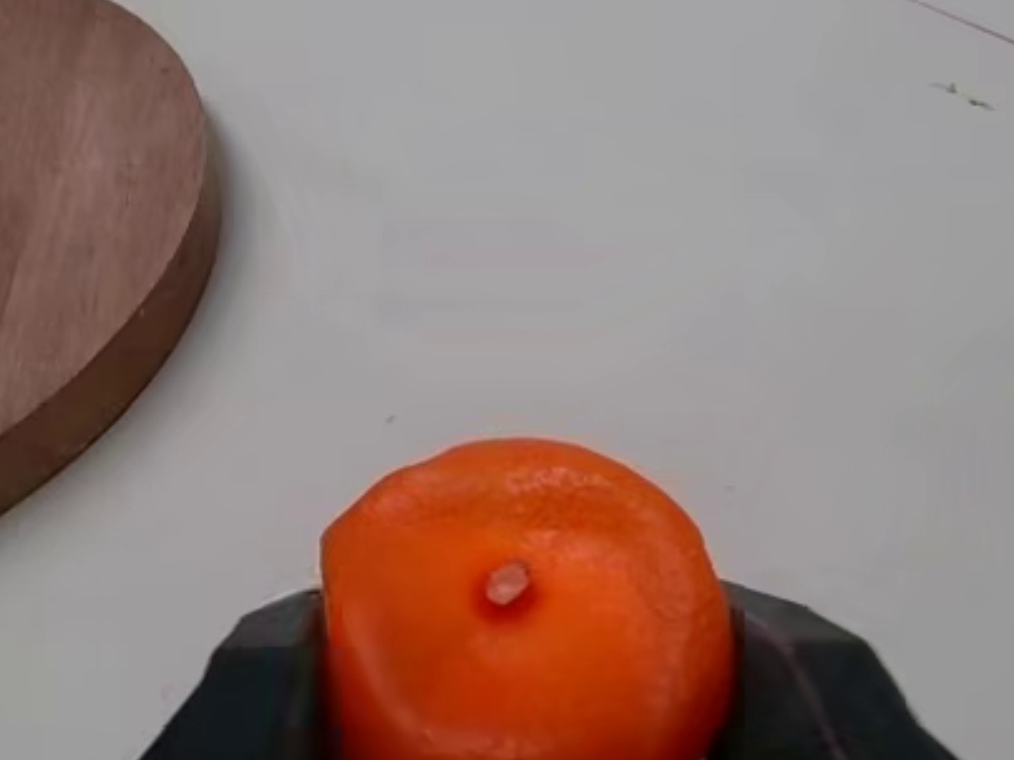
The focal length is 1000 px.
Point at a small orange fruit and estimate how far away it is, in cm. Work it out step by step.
Pixel: (532, 650)
Opposite edges: (328, 675), (732, 655)
Size in the image = √((732 - 328)² + (675 - 655)²) = 404 px
Actual size ≈ 3.5 cm
Depth = focal length · actual size / size in the image = 1000 · 3.5 / 404 = 8.7 cm
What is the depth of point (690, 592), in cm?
8.5
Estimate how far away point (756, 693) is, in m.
0.082
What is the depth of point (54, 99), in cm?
15.7
